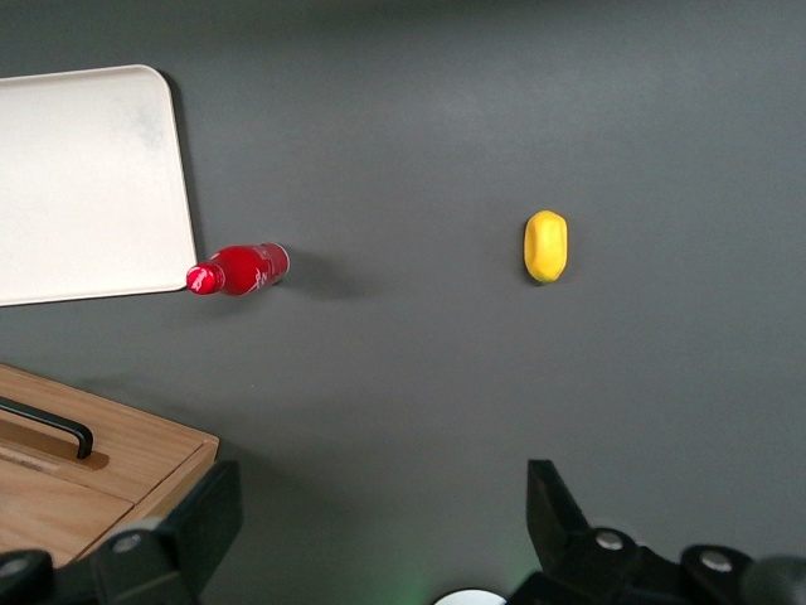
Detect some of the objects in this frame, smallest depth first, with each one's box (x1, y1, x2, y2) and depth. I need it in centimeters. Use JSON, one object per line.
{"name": "red bottle", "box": [186, 243, 290, 296], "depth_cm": 46.8}
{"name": "wooden box", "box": [0, 366, 218, 566], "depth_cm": 54.0}
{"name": "white tray", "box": [0, 66, 196, 306], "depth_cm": 60.1}

